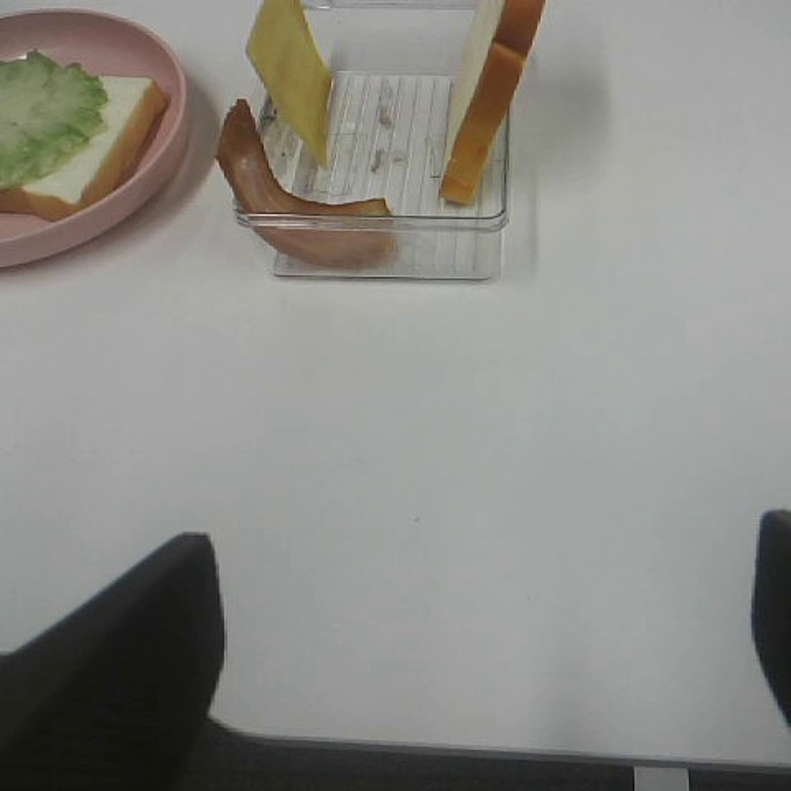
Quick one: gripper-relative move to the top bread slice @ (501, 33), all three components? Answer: 2 cm right, 8 cm up, 30 cm forward
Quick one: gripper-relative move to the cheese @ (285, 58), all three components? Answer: 10 cm left, 7 cm up, 39 cm forward
